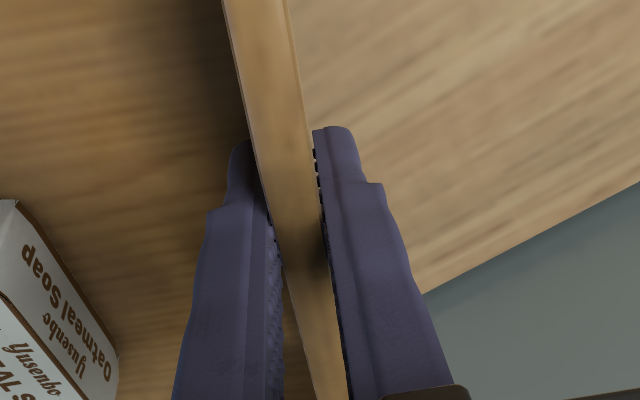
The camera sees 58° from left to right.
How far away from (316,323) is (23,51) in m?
0.102

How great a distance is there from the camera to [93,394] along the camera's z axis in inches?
7.92

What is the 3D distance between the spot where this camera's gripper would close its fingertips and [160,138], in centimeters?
4.0

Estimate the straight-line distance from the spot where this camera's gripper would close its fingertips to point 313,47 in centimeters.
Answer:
8.5

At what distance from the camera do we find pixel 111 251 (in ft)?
0.643

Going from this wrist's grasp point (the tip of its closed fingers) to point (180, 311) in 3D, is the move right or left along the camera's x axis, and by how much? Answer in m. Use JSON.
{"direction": "left", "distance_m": 0.047}

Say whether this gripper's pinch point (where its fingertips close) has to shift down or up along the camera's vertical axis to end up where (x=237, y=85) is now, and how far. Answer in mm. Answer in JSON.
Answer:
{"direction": "up", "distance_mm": 20}

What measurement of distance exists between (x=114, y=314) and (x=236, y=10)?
0.513 ft

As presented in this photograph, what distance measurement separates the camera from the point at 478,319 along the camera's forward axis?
352 millimetres

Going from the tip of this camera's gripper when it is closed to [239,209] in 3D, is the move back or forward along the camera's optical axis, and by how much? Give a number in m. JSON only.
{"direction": "back", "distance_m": 0.040}

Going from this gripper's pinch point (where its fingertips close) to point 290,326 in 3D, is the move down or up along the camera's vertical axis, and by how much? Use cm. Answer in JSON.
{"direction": "down", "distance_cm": 6.4}

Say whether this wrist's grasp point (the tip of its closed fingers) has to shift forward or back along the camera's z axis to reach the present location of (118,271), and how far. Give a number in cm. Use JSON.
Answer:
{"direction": "forward", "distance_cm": 3.5}

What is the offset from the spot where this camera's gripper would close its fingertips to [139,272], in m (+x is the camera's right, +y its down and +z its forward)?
(-0.057, 0.038, 0.037)

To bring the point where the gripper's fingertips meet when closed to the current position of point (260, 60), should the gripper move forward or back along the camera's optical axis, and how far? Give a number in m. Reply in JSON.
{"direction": "back", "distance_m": 0.066}

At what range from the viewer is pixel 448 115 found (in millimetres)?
270

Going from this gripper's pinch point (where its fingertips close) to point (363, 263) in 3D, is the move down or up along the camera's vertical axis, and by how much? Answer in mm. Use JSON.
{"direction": "down", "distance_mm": 23}

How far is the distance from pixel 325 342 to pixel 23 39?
109 mm

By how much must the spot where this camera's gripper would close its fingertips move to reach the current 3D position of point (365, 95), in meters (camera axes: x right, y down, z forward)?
(0.028, -0.035, 0.087)

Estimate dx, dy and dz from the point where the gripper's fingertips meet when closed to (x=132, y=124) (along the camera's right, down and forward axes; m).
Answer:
(-0.046, -0.010, -0.004)

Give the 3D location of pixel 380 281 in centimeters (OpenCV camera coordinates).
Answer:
(1.0, 1.4, 9.9)
